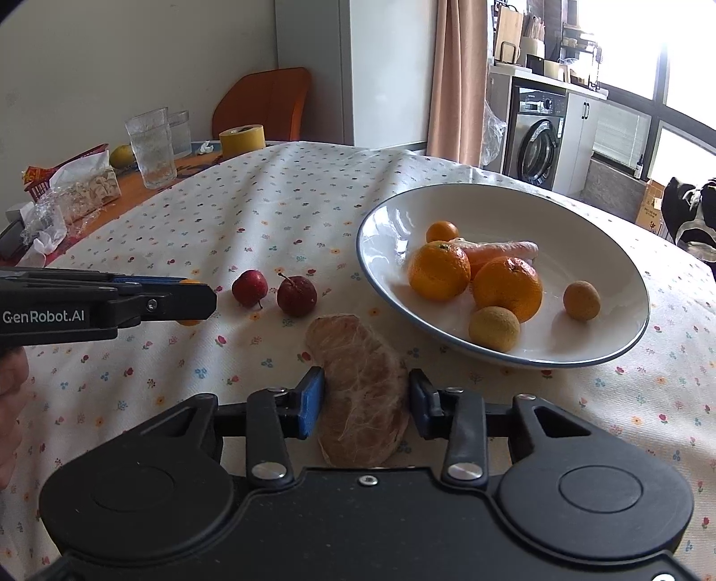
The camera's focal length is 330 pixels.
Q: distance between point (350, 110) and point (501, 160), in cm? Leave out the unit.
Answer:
85.3
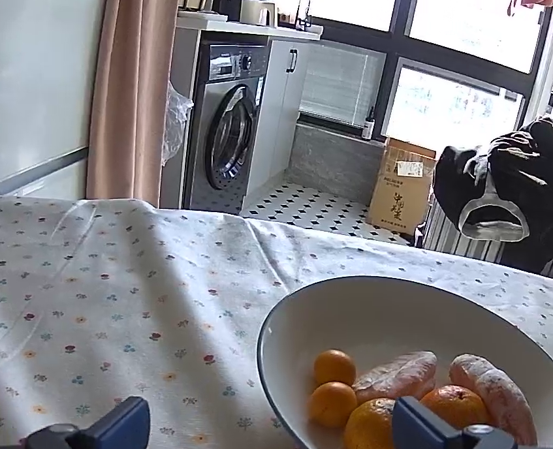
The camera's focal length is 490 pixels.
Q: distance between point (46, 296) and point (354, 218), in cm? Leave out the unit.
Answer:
232.6
